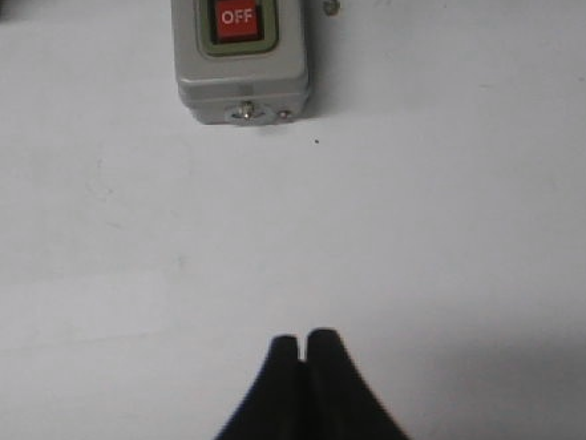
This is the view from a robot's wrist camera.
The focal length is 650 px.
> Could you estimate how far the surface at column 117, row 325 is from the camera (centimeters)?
I'd estimate 30.4 cm.
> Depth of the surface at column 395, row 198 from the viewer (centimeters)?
Maybe 31.6 cm.
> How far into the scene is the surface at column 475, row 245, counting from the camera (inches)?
The surface at column 475, row 245 sits about 12.2 in away.
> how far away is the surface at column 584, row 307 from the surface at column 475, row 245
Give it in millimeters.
About 57 mm apart.
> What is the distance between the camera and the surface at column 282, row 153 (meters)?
The camera is 0.321 m from the surface at column 282, row 153.
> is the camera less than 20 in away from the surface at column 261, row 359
Yep.
